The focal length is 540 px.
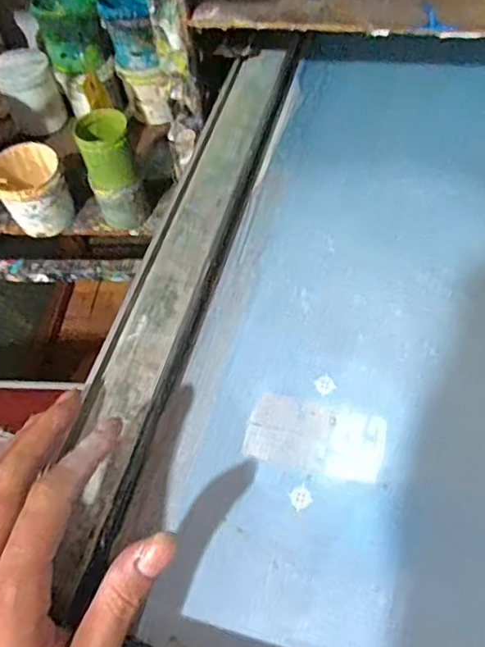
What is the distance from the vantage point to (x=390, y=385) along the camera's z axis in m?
0.328

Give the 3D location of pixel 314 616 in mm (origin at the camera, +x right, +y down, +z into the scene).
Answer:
(36, 147, 276)

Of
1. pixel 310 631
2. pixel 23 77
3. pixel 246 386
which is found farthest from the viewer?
pixel 23 77

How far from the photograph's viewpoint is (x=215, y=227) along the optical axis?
1.213 feet

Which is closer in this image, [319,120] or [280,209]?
[280,209]

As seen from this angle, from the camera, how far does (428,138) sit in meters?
0.444

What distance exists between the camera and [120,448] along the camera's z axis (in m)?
0.298

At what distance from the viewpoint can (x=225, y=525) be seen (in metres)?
0.300

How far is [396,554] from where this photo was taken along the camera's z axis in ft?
0.942

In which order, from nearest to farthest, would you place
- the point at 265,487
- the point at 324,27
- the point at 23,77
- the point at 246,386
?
1. the point at 265,487
2. the point at 246,386
3. the point at 324,27
4. the point at 23,77

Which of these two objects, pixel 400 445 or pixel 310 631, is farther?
pixel 400 445

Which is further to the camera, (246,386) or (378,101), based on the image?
(378,101)

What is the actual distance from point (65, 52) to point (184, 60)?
80.0cm

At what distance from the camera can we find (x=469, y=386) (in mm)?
330

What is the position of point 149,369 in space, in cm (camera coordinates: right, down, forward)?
(-5.4, 2.7, 32.1)

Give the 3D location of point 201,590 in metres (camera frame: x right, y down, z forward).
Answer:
(-0.021, 0.137, 0.286)

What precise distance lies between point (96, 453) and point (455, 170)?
13.64 inches

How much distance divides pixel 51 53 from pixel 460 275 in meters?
1.024

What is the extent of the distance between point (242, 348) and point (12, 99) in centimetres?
107.0

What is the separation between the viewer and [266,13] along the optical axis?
394mm

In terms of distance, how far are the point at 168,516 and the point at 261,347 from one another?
11.5 cm

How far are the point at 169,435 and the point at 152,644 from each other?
106mm

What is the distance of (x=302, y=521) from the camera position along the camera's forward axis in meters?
0.298
